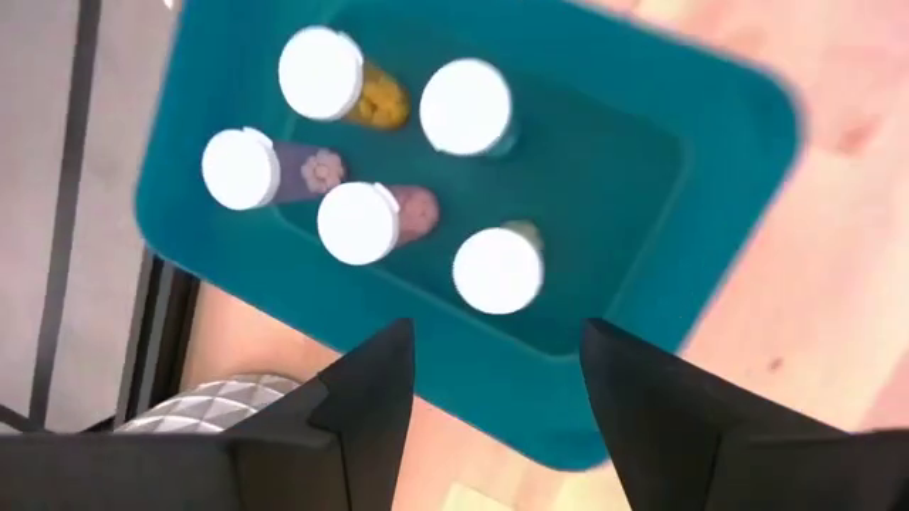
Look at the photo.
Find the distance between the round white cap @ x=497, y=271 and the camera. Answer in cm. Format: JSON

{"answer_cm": 13.7}

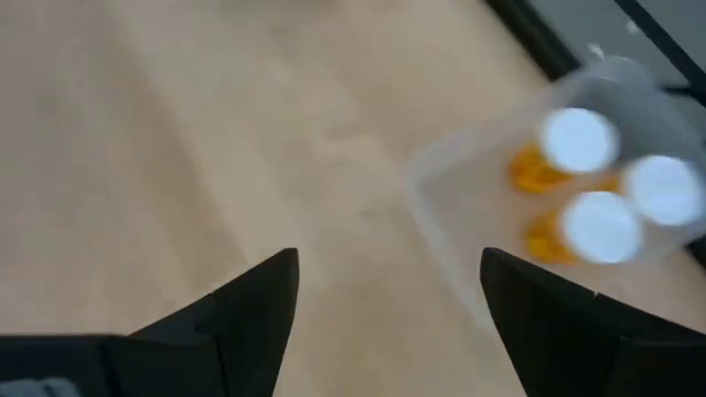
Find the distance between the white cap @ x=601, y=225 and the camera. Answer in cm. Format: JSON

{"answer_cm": 21.4}

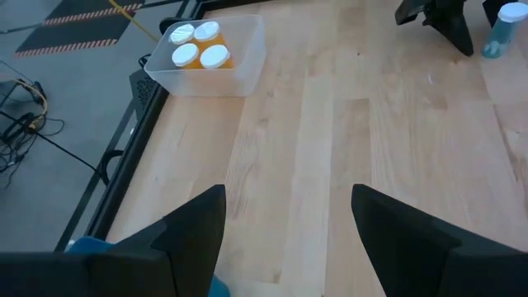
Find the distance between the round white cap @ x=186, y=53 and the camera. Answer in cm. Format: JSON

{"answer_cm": 42.5}

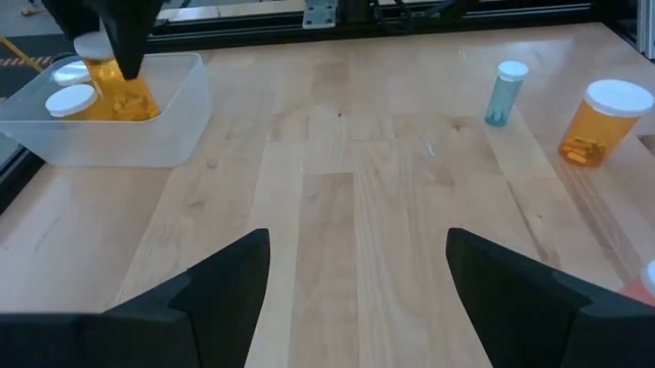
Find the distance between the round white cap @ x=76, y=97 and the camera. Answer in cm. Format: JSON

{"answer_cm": 32.6}

